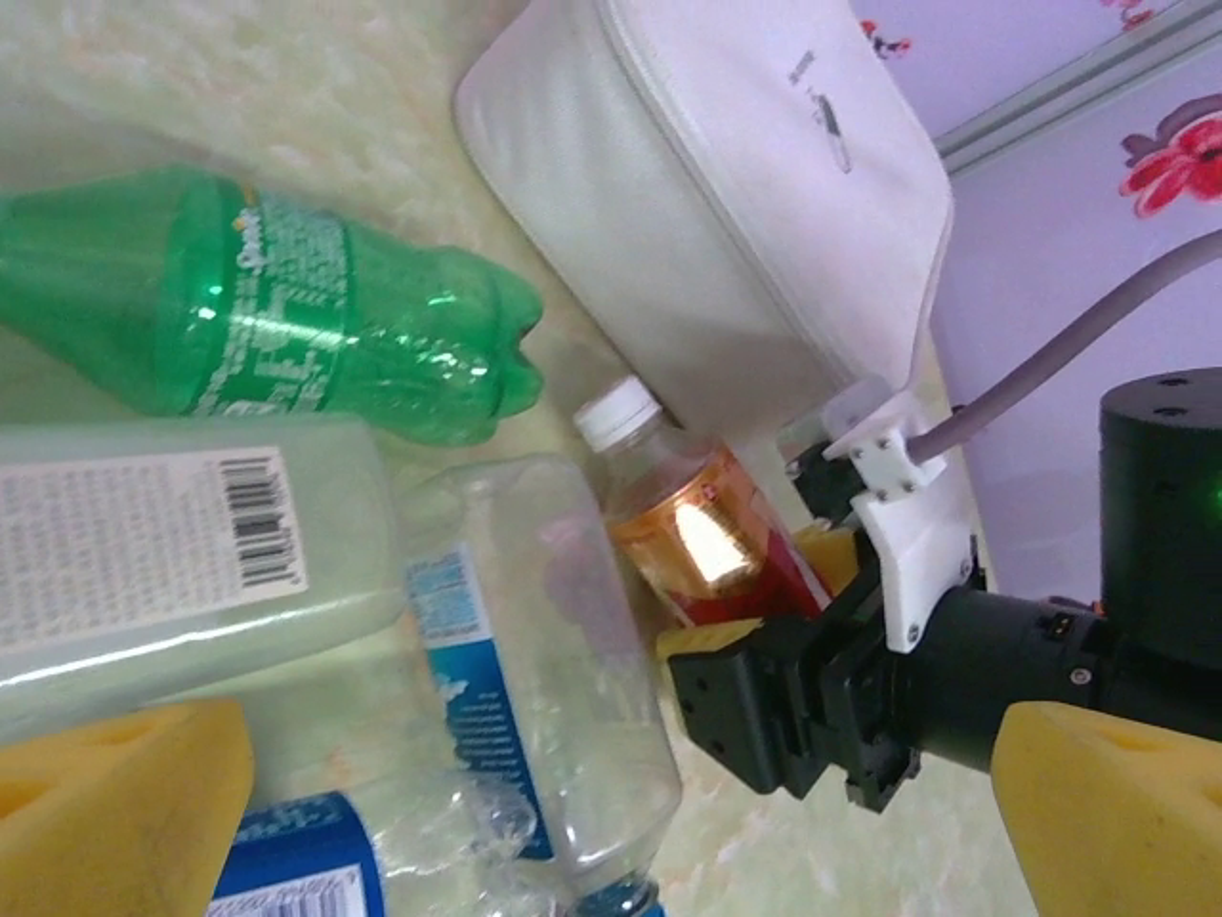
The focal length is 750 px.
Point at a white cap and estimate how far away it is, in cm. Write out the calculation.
Pixel: (625, 409)
Opposite edges: (583, 436), (647, 392)
Size in the image = √((647 - 583)² + (436 - 392)²) = 78 px
Real size ≈ 2.9 cm
Depth = focal length × real size / size in the image = 750 × 2.9 / 78 = 27.9 cm
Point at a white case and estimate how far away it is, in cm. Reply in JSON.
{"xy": [728, 176], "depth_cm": 27.5}
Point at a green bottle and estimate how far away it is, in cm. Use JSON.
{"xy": [197, 295], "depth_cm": 16.3}
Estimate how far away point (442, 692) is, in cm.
22.2
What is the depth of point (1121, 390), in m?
0.188
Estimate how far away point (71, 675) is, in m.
0.133
